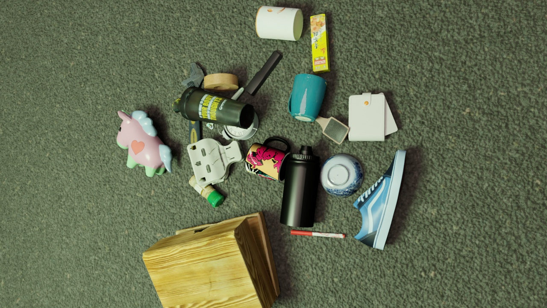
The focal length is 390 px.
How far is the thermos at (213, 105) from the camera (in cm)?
105.5
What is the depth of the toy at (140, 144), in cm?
116.1
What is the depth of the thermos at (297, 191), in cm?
99.2
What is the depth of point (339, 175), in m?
0.957
